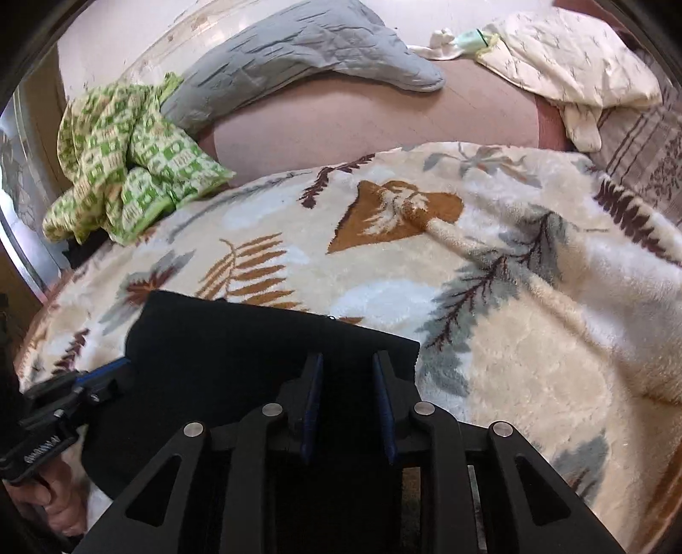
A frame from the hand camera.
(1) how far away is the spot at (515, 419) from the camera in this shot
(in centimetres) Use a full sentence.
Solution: Measured from the camera, the spot at (515, 419) is 9.3 centimetres away.
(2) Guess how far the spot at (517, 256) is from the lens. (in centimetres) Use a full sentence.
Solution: Along the camera's viewing axis, the spot at (517, 256) is 16.1 centimetres out.
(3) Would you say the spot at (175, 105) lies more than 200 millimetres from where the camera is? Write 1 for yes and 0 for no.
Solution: 1
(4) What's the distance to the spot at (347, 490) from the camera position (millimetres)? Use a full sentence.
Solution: The camera sees the spot at (347, 490) at a depth of 85 millimetres.
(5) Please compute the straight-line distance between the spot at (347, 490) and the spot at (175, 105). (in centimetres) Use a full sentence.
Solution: The actual distance between the spot at (347, 490) and the spot at (175, 105) is close to 65.1 centimetres.
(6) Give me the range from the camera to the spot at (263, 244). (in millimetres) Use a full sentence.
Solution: The z-distance from the camera to the spot at (263, 244) is 259 millimetres.
